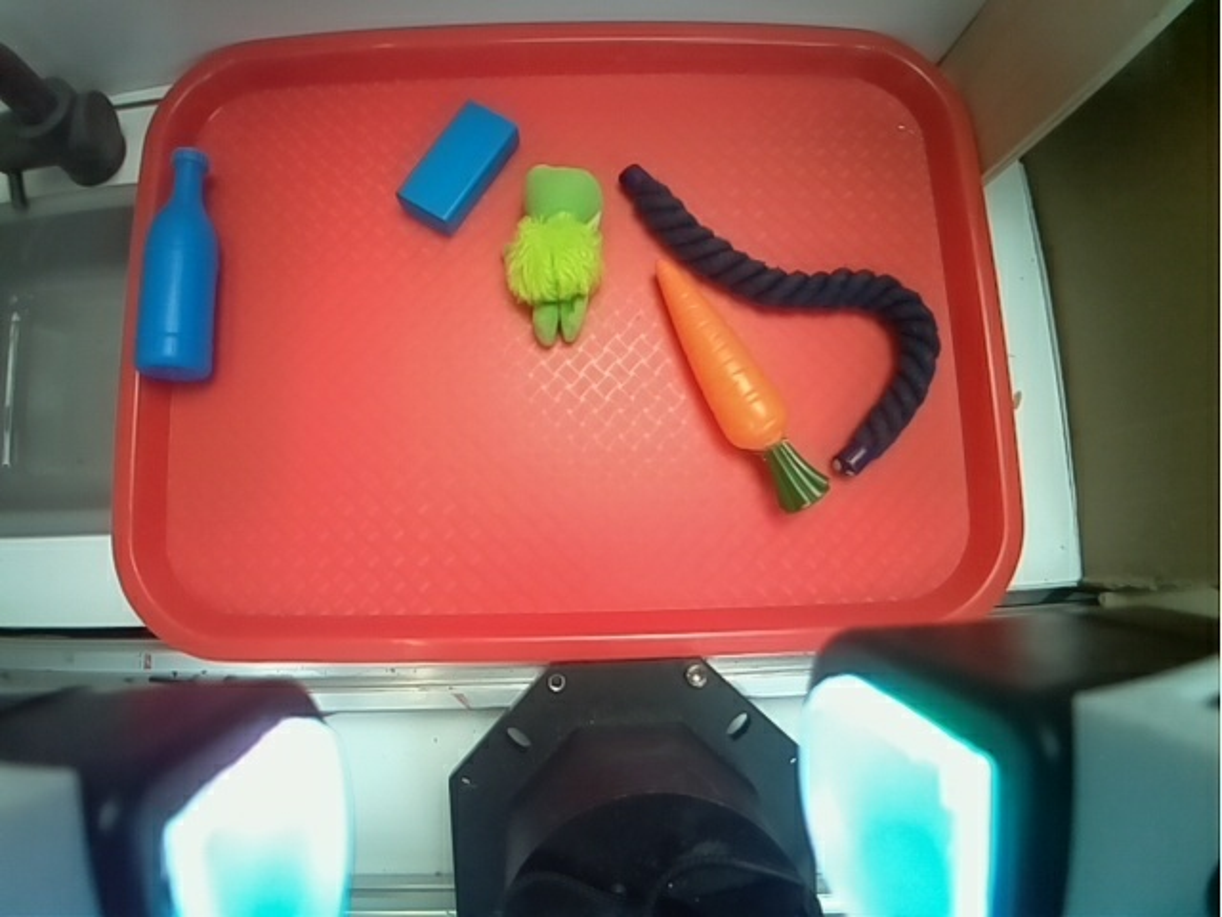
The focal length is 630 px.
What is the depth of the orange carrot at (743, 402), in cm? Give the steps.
Actual span ~ 13.0 cm
Edges: (659, 262), (805, 506)
Span in pixels = sqrt((805 - 659)**2 + (506 - 262)**2) = 284 px
Depth = focal length * actual span / span in pixels = 630 * 13.0 / 284 = 28.8 cm
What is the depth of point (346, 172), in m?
0.313
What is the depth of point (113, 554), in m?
0.280
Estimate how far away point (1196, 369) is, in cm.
23.4
